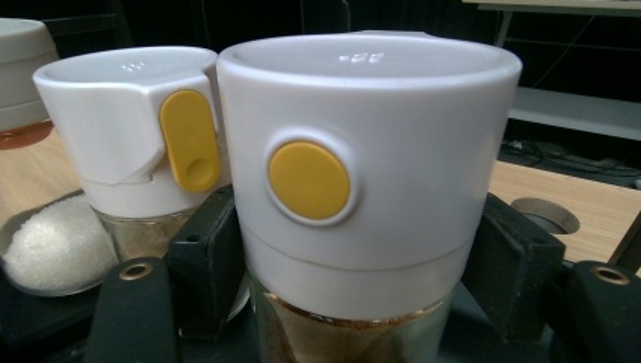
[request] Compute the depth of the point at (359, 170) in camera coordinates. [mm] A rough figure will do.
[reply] 43 millimetres
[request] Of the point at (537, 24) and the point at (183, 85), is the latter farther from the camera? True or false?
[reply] False
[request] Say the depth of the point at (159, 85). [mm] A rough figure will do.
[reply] 90 millimetres
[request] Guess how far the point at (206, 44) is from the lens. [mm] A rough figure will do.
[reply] 1297 millimetres
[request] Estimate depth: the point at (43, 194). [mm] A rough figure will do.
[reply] 289 millimetres
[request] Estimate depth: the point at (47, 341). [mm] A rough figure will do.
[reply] 162 millimetres
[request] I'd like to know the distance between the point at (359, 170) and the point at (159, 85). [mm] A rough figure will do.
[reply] 72 millimetres
